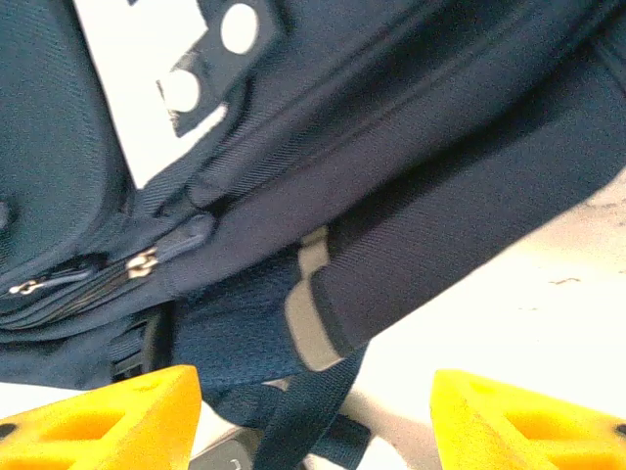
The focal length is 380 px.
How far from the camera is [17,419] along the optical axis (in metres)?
0.066

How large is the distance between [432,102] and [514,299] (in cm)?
7.3

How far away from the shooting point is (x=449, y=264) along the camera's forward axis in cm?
9.6

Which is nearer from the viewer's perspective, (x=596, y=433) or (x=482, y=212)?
(x=596, y=433)

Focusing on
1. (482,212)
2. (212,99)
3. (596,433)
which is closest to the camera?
(596,433)

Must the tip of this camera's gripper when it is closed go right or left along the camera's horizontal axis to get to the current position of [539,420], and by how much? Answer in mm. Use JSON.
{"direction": "right", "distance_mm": 41}

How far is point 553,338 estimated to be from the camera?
12.4cm

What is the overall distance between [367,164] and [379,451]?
0.395ft

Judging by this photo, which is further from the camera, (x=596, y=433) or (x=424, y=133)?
(x=424, y=133)

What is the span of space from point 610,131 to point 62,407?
0.430 ft

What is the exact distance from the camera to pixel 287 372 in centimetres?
12.3

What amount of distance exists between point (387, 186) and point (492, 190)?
3.2 cm

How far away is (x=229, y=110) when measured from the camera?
0.127 m

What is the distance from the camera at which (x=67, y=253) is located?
17.1cm

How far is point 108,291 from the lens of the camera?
0.554 feet

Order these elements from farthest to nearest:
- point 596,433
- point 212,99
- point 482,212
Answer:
point 212,99 → point 482,212 → point 596,433

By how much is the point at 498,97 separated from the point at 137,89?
13.1 cm

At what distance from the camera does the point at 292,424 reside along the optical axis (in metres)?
0.150

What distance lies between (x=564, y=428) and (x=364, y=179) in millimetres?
76

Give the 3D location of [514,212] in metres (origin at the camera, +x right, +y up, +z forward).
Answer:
(0.048, 0.005, 0.092)

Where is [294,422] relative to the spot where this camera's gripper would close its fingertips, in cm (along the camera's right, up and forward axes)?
(-0.9, -3.8, 5.6)

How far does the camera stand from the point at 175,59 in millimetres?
140

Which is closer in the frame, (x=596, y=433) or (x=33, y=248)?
(x=596, y=433)

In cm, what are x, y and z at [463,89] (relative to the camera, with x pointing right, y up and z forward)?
(3.9, 3.8, 9.9)

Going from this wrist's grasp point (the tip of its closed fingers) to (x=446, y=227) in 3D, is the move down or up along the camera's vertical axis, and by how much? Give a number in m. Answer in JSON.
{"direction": "up", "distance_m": 0.037}

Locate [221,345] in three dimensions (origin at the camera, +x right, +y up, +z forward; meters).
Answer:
(-0.034, -0.040, 0.138)

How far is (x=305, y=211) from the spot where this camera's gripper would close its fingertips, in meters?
0.053
